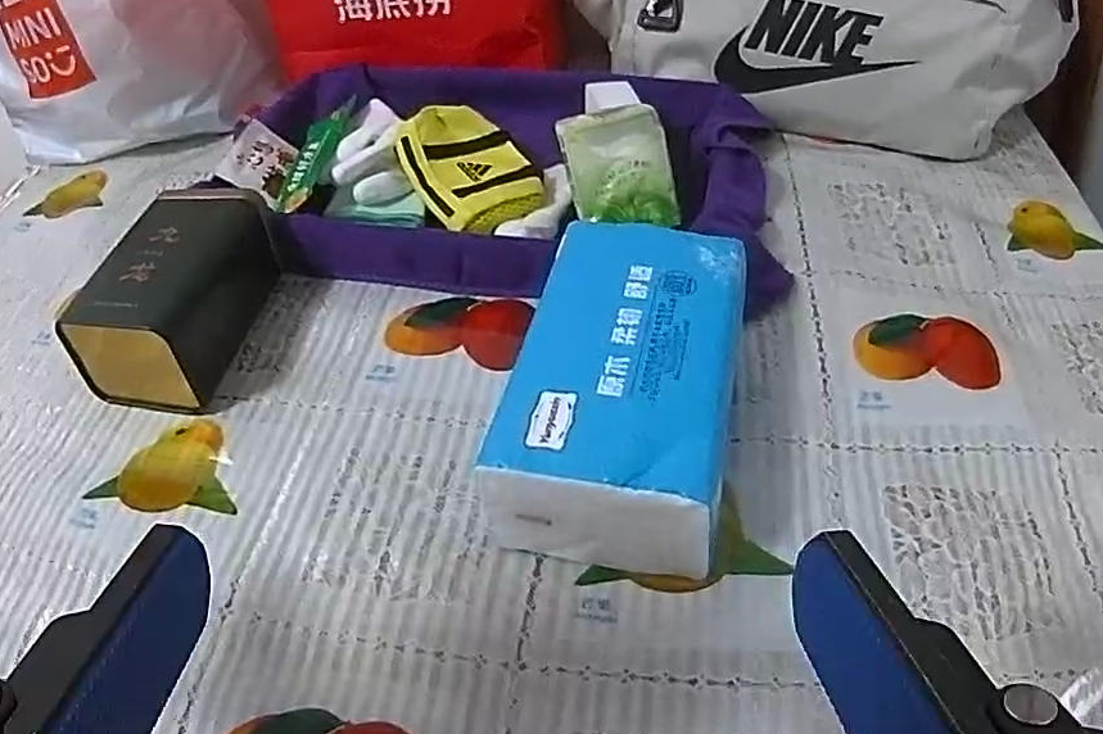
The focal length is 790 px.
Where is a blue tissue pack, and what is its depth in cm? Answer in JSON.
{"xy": [622, 392], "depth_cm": 29.7}
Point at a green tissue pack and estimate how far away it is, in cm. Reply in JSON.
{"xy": [622, 173], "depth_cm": 43.1}
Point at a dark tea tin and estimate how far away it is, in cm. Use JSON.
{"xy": [172, 302], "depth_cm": 37.0}
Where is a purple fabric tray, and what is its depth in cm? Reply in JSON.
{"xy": [435, 270], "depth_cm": 43.9}
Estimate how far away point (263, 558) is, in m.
0.32
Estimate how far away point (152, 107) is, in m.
0.59
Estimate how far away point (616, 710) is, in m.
0.26
